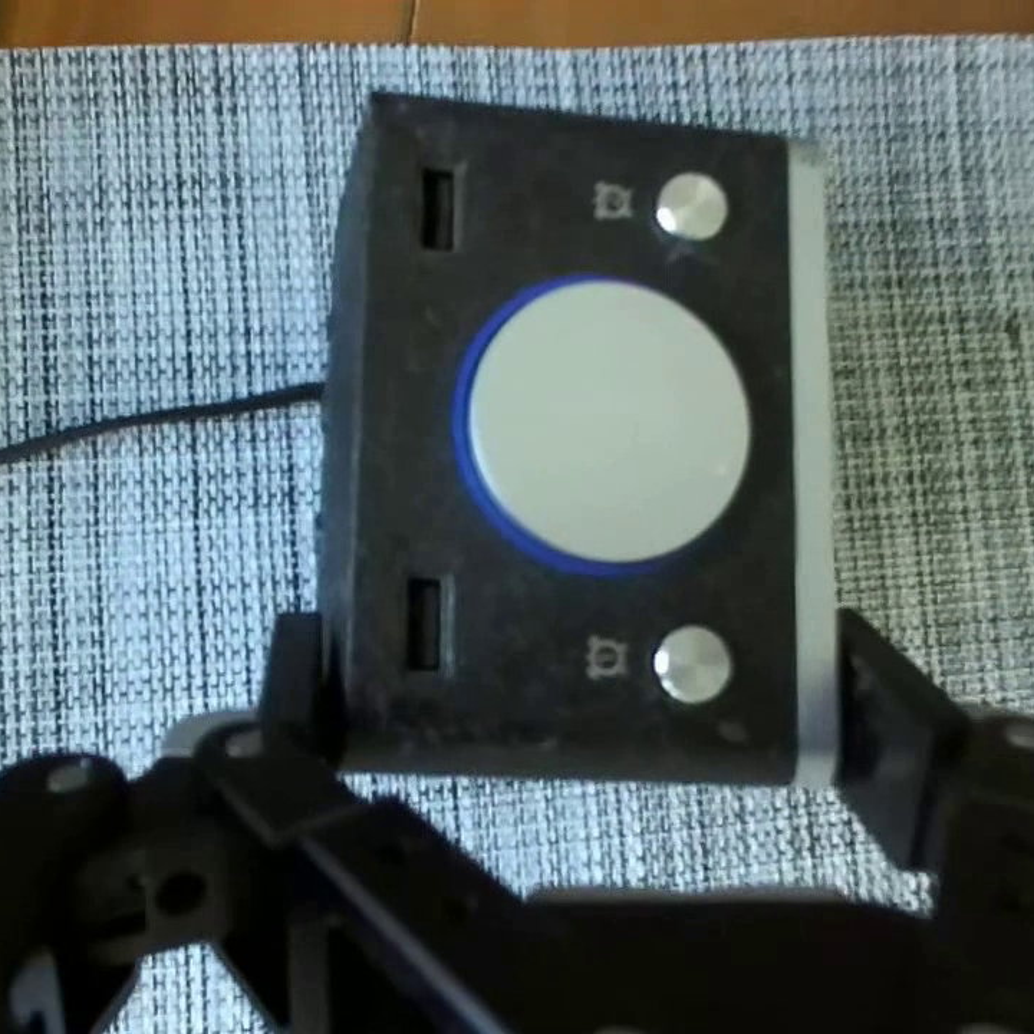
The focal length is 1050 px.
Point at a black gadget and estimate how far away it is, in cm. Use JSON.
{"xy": [534, 619], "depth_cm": 14.3}
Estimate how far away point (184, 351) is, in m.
0.211
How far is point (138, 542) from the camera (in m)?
0.207
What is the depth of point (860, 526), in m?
0.226
